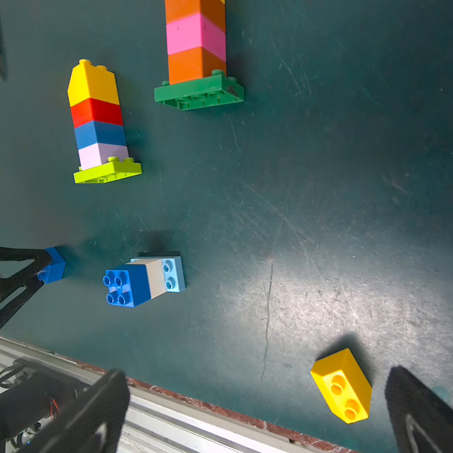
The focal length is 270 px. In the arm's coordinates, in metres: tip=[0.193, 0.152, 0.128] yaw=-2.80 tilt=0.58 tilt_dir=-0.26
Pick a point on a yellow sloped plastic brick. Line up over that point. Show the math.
Yellow sloped plastic brick: at (343, 386)
Where the gripper would land: (330, 284)
Error right in the image ~ 0.017 m
Error up in the image ~ -0.053 m
Image right, in the arm's axes = (cos(yaw), sin(yaw)) = (cos(-2.80), sin(-2.80)) = (-0.942, -0.335)
Image up, in the arm's axes = (-sin(yaw), cos(yaw)) = (0.335, -0.942)
Move = error right * image right + error up * image up = 0.017 * (-0.942, -0.335) + (-0.053) * (0.335, -0.942) = (-0.034, 0.044) m
Target = tip + move = (0.193, 0.152) + (-0.034, 0.044) = (0.159, 0.196) m
Length of the move = sqrt((-0.034)**2 + 0.044**2) = 0.056 m
Lined up already (within 0.02 m)? 0.056 >= 0.02, so no
